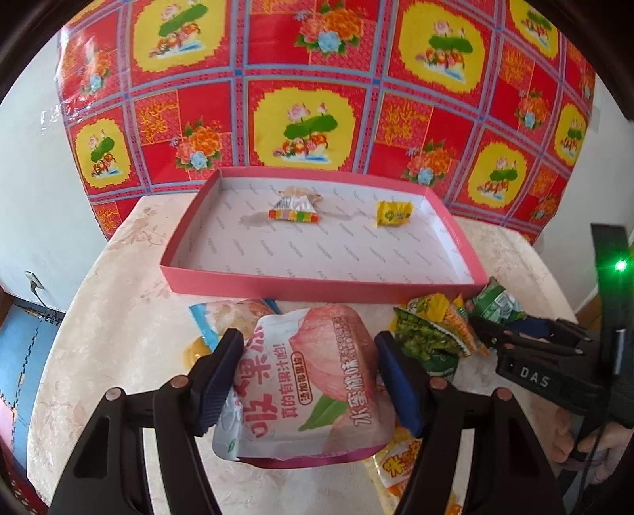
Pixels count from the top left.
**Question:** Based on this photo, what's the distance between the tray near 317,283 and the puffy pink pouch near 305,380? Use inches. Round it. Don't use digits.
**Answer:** three inches

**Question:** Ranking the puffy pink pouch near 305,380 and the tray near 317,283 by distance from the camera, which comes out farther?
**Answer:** the tray

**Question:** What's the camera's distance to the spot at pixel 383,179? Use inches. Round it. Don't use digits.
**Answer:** eleven inches

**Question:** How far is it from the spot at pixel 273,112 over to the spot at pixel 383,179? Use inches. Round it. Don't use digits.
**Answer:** six inches

